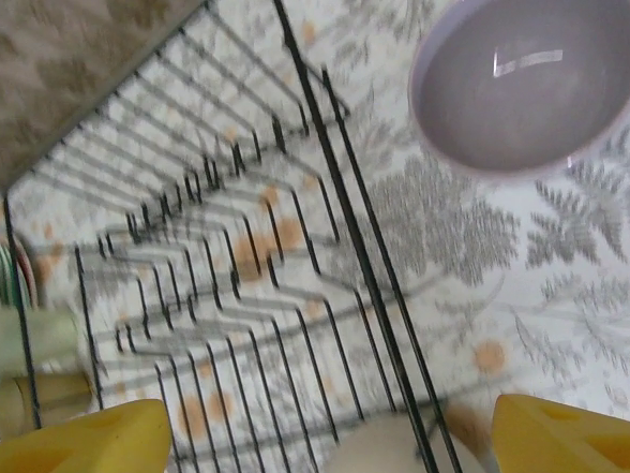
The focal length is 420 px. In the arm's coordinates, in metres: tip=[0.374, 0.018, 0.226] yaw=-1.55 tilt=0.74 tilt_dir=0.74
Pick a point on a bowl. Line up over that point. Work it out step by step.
Bowl: at (521, 86)
Going straight down, the gripper lands at: (494, 334)
Offset right in the image: about 0.026 m
Offset up in the image: about 0.161 m
Image right, in the arm's axes = (cos(yaw), sin(yaw)) = (cos(-1.55), sin(-1.55)) = (0.021, -1.000)
Image up, in the arm's axes = (-sin(yaw), cos(yaw)) = (1.000, 0.021)
Move = offset right * image right + offset up * image up = 0.026 * (0.021, -1.000) + 0.161 * (1.000, 0.021) = (0.162, -0.023) m
New position = tip + move = (0.374, 0.018) + (0.162, -0.023) = (0.536, -0.005) m
Length of the move = sqrt(0.162^2 + (-0.023)^2) = 0.164 m
Lined up before moving (within 0.02 m)? 0.164 >= 0.02, so no
